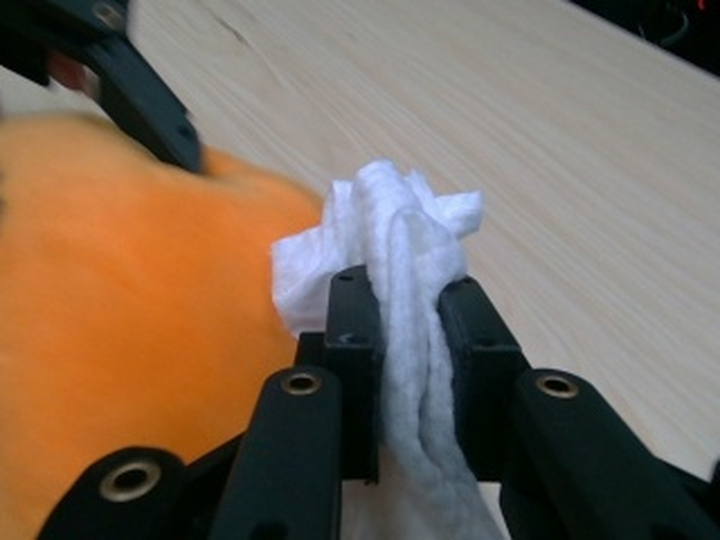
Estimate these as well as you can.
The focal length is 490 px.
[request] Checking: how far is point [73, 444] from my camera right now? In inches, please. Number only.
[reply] 3.3
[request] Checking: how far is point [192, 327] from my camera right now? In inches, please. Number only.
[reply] 3.8
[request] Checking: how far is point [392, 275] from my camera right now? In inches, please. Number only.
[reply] 3.6
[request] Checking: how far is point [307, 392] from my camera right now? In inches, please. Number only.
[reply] 2.6
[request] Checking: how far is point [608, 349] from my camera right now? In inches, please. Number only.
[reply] 8.6
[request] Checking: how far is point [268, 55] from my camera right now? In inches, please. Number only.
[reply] 13.6
